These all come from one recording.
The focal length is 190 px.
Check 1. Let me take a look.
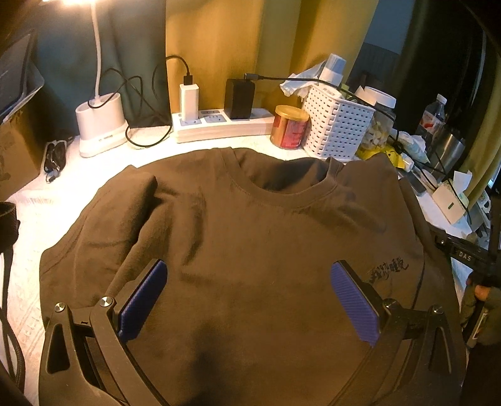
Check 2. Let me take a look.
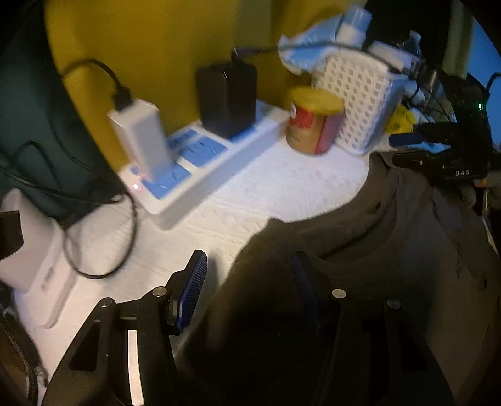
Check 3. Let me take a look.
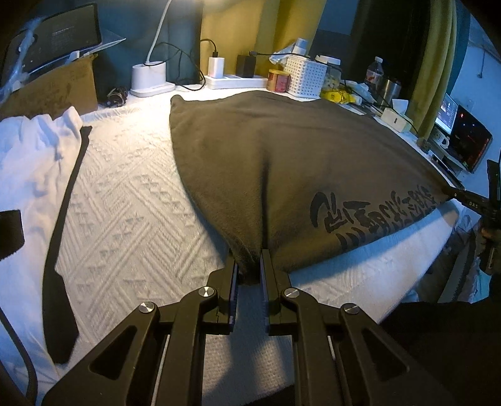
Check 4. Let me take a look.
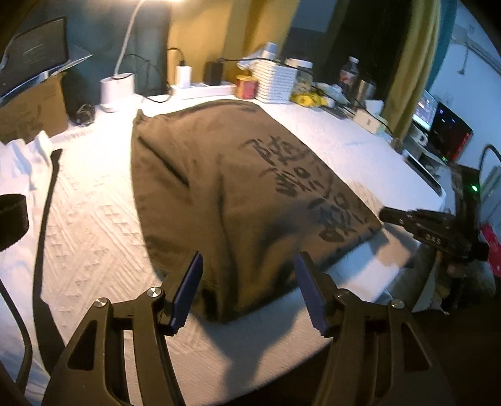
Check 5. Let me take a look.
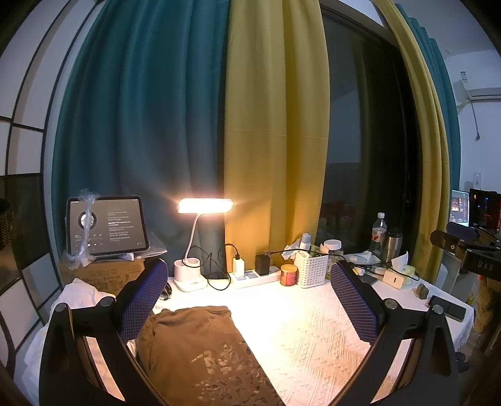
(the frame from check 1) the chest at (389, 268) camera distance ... 17.2 centimeters
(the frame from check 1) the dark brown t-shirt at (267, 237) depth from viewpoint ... 18.8 centimeters
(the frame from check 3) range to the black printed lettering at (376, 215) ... 17.9 centimeters
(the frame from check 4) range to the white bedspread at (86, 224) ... 14.3 centimeters
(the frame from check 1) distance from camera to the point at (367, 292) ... 6.9 centimeters
